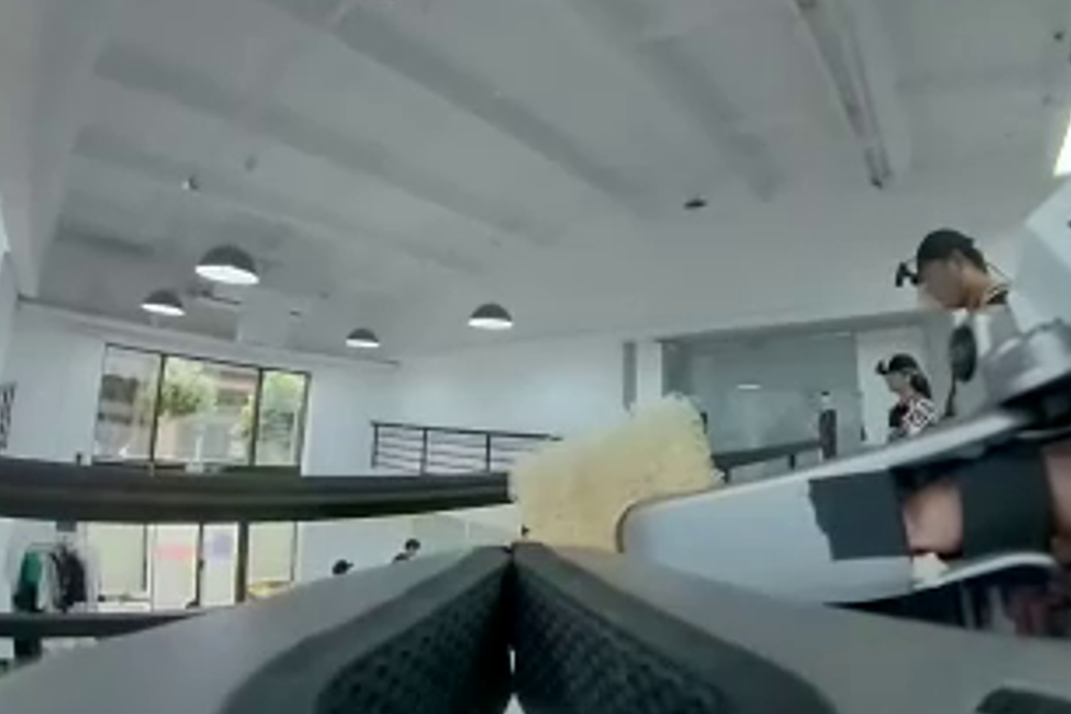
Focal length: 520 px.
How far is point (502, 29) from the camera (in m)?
3.318
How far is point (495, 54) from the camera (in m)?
3.564
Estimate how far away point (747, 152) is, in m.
4.541
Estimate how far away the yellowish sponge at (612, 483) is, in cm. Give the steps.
True size ~ 6.8 cm
Edge pixels: (520, 521), (708, 444)
Size in pixels = sqrt((708 - 520)**2 + (521 - 444)**2) = 203 px
Depth = focal length * true size / size in pixels = 520 * 6.8 / 203 = 17.4 cm
